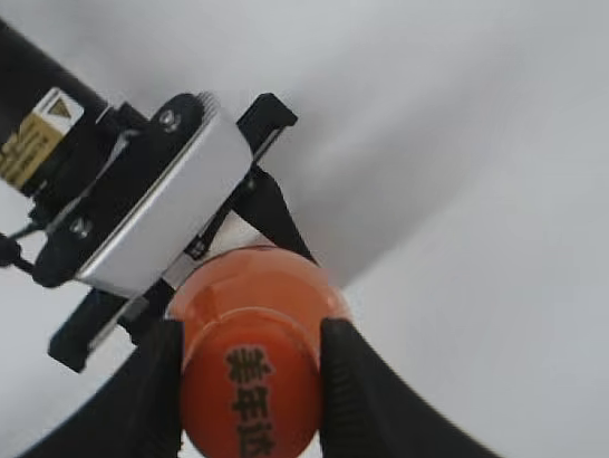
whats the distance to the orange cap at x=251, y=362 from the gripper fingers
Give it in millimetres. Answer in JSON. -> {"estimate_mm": 13}
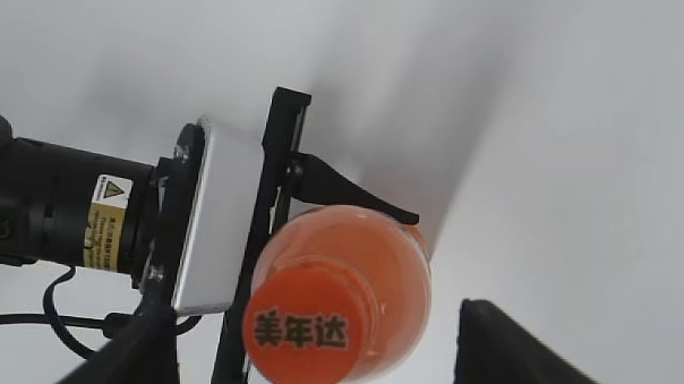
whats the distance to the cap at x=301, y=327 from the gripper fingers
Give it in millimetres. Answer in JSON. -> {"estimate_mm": 8}
